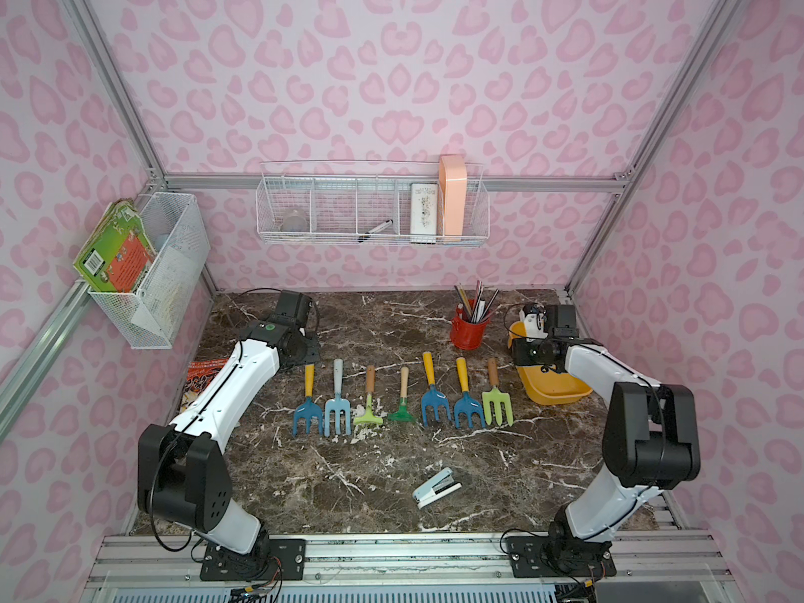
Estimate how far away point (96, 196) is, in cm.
76.9
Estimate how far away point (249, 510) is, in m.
0.82
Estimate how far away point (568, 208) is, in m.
1.06
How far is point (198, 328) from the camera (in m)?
1.20
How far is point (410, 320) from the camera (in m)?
1.16
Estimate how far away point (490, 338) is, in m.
1.11
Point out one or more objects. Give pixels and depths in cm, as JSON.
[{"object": "yellow handle blue fork", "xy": [433, 397], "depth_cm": 97.9}, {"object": "yellow handle teal fork", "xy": [306, 409], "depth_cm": 96.4}, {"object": "white handle lightblue fork", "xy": [337, 404], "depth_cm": 97.2}, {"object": "wood handle lime fork", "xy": [495, 396], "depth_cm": 98.5}, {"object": "green red book", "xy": [119, 252], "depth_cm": 73.8}, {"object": "white patterned card box", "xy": [423, 198], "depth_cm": 93.0}]
